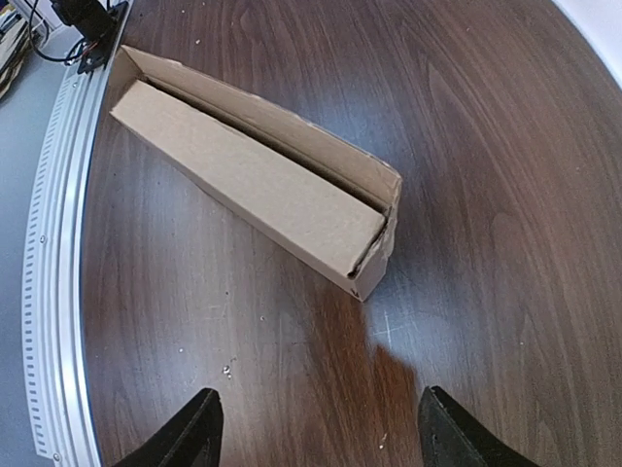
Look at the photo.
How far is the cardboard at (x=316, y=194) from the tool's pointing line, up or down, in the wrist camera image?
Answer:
43 millimetres up.
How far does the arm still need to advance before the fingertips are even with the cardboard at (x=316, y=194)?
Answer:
79 millimetres.
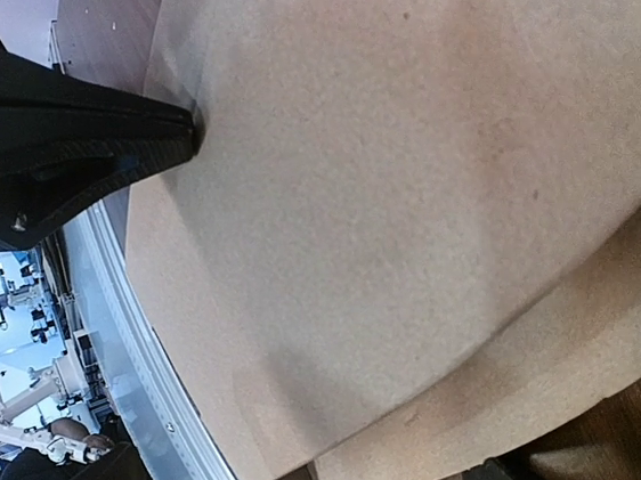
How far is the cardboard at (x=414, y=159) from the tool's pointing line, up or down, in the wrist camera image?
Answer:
79 millimetres up.
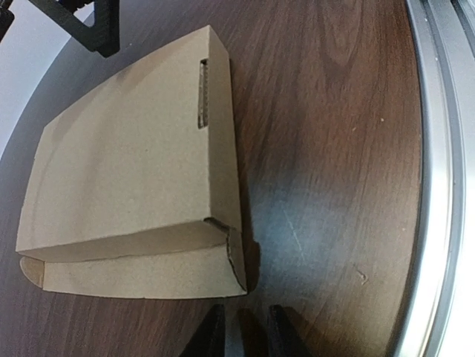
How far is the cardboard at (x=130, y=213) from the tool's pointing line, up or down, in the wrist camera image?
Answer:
34 millimetres up.
